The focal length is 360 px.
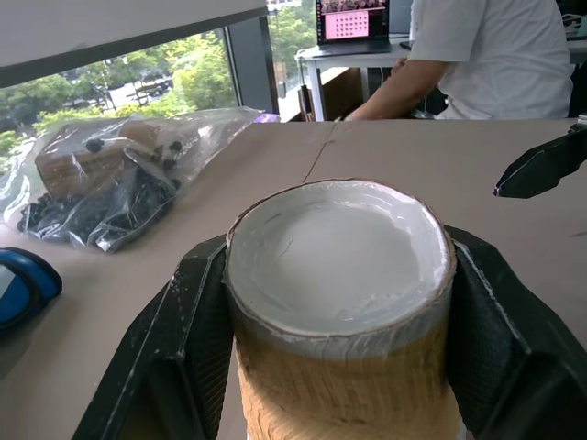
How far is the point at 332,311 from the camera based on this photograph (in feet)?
0.228

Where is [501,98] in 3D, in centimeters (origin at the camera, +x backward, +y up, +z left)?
(-84.0, 28.8, -48.8)

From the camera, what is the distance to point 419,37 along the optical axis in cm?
82.6

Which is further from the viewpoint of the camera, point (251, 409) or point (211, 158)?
point (211, 158)

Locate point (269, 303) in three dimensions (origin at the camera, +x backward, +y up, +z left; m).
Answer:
(-0.072, -0.016, 0.005)

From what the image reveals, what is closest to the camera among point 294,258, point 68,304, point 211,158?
point 294,258

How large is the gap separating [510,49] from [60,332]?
3.228 feet

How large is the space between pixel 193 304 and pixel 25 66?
762 millimetres

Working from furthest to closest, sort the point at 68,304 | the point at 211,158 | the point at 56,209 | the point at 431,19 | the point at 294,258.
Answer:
the point at 431,19
the point at 211,158
the point at 56,209
the point at 68,304
the point at 294,258

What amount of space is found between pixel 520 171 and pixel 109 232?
0.378 metres

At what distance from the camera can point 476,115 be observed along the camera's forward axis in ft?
2.838

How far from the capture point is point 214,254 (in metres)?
0.082

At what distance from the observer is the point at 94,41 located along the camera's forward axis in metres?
0.754

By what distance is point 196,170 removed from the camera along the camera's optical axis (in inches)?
19.92

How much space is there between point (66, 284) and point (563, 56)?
1.067 meters

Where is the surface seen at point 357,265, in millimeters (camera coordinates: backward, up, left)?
(-80, -10, -14)

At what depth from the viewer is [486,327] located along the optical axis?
2.45 inches

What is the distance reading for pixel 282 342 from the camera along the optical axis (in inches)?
2.64

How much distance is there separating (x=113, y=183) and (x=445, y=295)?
16.65 inches

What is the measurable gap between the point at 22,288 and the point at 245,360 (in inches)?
11.83

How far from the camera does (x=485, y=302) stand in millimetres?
63

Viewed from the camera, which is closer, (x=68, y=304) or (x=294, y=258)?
(x=294, y=258)

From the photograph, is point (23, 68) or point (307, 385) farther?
point (23, 68)
